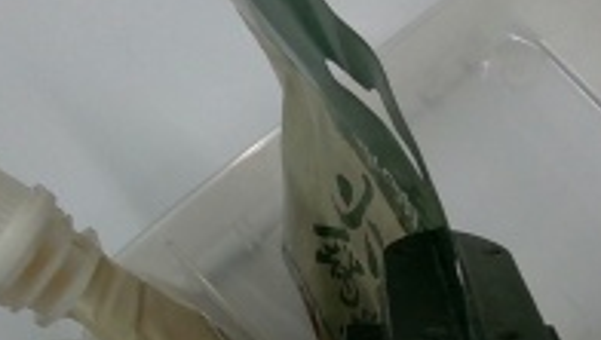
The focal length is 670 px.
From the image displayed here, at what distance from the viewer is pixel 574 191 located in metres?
0.269

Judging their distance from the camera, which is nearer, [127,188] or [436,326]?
[436,326]

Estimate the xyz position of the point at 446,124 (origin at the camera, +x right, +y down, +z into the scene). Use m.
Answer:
(0.062, -0.019, 0.281)

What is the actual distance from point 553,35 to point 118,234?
0.656 feet

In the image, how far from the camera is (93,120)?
283 millimetres

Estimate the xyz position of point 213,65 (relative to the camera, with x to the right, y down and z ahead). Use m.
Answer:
(-0.035, -0.043, 0.292)

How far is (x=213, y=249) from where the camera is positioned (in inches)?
10.35

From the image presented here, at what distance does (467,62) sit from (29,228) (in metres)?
0.230

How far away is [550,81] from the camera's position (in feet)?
0.941

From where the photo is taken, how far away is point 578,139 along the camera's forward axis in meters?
0.277

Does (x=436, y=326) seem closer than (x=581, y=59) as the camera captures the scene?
Yes

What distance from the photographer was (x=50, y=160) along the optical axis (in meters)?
0.277

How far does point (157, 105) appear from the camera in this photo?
0.285 meters

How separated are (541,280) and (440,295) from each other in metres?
0.186

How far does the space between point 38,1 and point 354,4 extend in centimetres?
13.3

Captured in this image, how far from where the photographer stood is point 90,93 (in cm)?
28.7

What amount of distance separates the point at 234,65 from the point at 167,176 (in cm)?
5.5

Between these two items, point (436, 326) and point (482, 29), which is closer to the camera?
point (436, 326)

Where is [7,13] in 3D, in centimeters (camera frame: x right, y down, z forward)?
(-11.9, -6.4, 30.1)

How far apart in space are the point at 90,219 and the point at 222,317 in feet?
0.211

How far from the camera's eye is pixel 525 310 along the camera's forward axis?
3.27 inches
